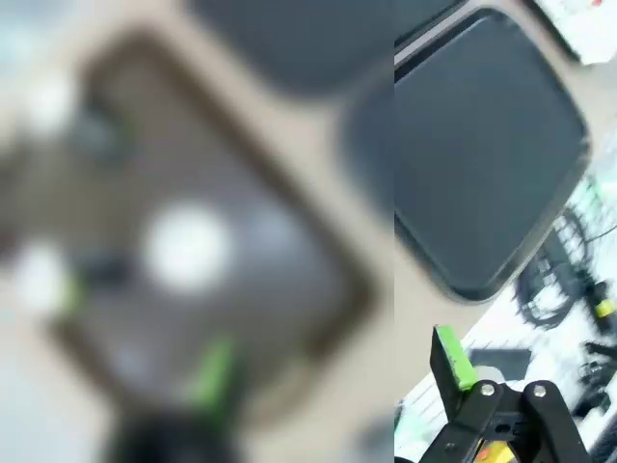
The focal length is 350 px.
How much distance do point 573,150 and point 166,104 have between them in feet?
1.686

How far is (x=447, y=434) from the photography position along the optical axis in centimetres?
7.7

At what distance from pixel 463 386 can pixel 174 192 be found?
295 millimetres

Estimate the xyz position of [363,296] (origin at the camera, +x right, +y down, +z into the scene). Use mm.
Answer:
(55, 60, 341)

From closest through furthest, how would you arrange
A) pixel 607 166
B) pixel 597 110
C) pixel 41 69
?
pixel 41 69
pixel 597 110
pixel 607 166

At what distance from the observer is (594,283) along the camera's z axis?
54.7cm

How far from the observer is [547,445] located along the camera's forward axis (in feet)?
0.228

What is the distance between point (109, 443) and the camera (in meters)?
0.302

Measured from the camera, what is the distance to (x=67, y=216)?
0.985 ft

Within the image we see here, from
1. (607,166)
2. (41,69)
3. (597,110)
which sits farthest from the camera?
(607,166)

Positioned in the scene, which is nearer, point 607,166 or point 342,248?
point 342,248

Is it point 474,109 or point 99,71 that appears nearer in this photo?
point 99,71

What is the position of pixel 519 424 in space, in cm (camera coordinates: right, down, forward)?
(6.8, 6.1, 8.6)

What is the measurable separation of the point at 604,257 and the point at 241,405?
78.3 cm

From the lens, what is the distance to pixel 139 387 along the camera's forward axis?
1.013ft

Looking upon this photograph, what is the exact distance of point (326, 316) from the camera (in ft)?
1.104

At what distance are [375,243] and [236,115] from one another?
0.614ft

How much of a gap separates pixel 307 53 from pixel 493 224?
0.913 feet

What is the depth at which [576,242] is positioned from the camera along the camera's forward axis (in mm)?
557

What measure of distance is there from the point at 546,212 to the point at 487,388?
38.1cm

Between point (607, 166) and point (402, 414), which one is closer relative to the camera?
point (402, 414)

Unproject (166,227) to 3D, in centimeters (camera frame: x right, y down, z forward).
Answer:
(-13.5, -0.9, 31.5)

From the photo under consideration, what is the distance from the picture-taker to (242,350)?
1.067ft
